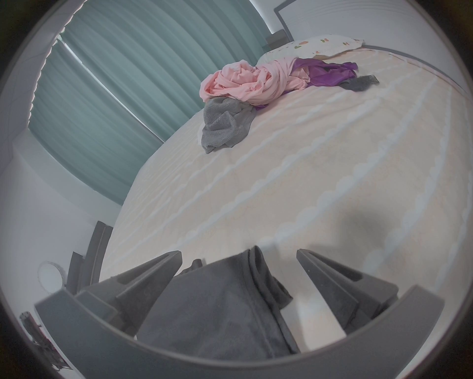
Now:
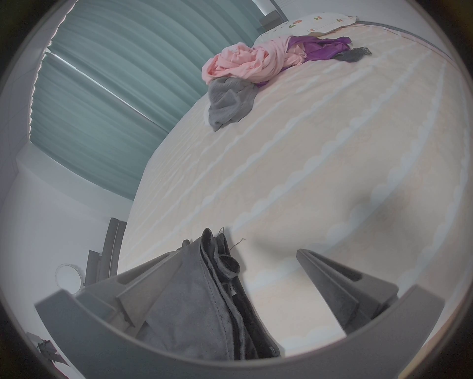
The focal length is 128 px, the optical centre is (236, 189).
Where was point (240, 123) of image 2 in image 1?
[234, 150]
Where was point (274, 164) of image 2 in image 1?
[265, 209]
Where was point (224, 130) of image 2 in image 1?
[216, 154]
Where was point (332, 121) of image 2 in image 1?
[334, 165]
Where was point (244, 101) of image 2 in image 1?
[240, 126]
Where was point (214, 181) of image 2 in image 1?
[200, 214]
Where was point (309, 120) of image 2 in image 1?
[308, 160]
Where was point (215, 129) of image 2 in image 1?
[207, 152]
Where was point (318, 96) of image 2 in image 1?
[320, 130]
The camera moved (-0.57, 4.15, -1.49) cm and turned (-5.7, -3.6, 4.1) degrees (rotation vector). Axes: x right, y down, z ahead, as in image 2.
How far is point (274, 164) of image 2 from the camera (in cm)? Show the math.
In image 1: (265, 209)
Lens distortion: small
Without the rotation = (265, 209) rotated by (5.7, 3.6, -4.1) degrees = (274, 194)
Shift in y = 194 − 164 = 30 px
Pixels from centre = 194 − 189 = 5 px
Depth = (focal length × move down − pixels from centre × move ahead) / shift = (128 × 4.15 − 5 × (-1.49)) / 30 = (531.2 − (-7.45)) / 30 = 538.65 / 30 = 18.0 cm
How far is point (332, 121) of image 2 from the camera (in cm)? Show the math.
In image 1: (334, 165)
Lens distortion: too large to triangulate
Depth by eye ≈ 13.6 cm
